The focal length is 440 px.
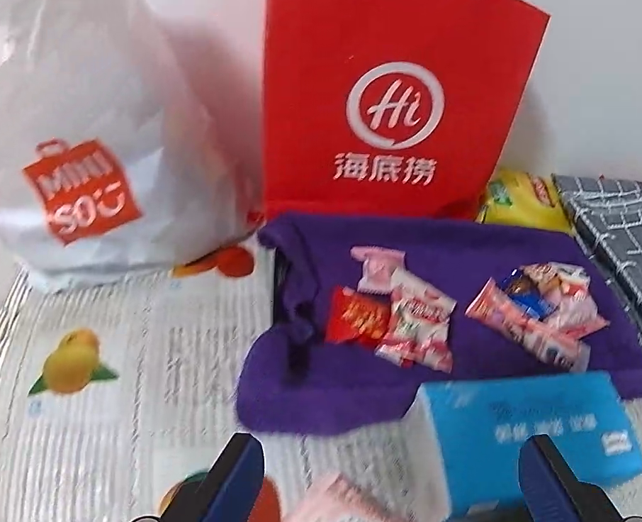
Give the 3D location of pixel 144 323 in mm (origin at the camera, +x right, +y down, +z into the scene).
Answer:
(-156, 50, 359)

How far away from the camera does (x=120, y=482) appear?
9.87 inches

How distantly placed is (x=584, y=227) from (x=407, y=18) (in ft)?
1.010

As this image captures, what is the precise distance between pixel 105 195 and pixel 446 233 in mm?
330

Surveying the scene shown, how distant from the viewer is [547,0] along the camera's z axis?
38.8 centimetres

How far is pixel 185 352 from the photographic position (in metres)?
0.338

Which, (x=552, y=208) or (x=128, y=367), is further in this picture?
(x=552, y=208)

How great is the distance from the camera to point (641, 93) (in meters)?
0.467

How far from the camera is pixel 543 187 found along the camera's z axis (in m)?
0.504

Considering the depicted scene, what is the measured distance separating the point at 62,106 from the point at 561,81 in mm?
534

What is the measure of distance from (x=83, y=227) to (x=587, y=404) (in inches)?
16.52

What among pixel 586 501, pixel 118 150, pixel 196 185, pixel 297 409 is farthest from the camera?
pixel 196 185

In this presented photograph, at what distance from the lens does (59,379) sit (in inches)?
12.14

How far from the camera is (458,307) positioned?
388 millimetres

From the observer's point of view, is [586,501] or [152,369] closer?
[586,501]

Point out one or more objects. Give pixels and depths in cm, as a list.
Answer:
- white plastic bag (66, 119): 27.0 cm
- purple cloth (343, 396): 27.4 cm
- red paper bag (400, 91): 35.2 cm
- yellow chip bag (516, 197): 47.7 cm

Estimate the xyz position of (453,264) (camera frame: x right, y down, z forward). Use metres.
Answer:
(0.135, 0.003, 0.432)

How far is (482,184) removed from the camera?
0.420m
